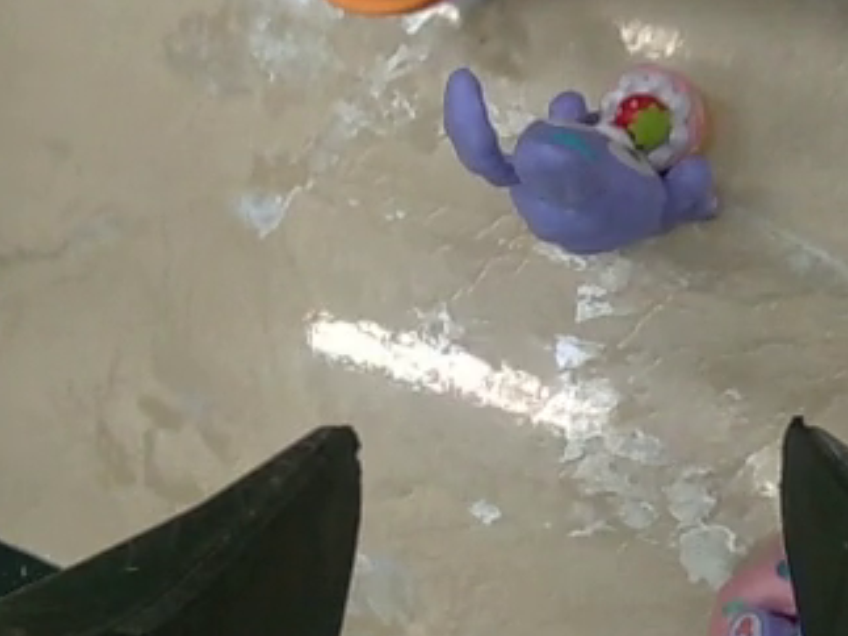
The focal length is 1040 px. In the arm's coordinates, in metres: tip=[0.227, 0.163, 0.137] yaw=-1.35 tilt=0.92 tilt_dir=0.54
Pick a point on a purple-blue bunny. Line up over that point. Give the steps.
Purple-blue bunny: pixel (581, 182)
Going straight down, the gripper lands at: (756, 377)
Error right in the picture ≈ -0.023 m
Error up in the picture ≈ 0.044 m
Picture right, in the arm's axes = (cos(yaw), sin(yaw)) = (cos(-1.35), sin(-1.35)) = (0.219, -0.976)
Picture up, in the arm's axes = (-sin(yaw), cos(yaw)) = (0.976, 0.219)
Move = error right × picture right + error up × picture up = -0.023 × (0.219, -0.976) + 0.044 × (0.976, 0.219) = (0.038, 0.032) m
New position = tip + move = (0.227, 0.163) + (0.038, 0.032) = (0.265, 0.195) m
Distance to move = √(0.038² + 0.032²) = 0.050 m
Lined up already (within 0.02 m)? 0.050 ≥ 0.02, so no
